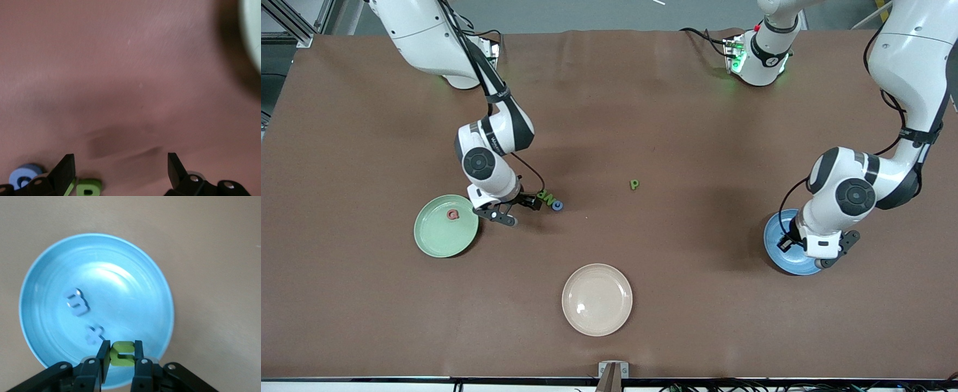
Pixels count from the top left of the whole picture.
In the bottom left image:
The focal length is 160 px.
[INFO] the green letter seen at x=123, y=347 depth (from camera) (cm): 14.6
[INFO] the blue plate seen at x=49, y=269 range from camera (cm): 20.6
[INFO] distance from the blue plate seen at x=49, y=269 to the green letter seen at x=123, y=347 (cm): 14.2
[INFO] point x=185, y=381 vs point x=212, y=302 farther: point x=212, y=302
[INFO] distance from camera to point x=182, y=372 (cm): 10.4
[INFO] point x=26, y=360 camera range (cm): 23.6
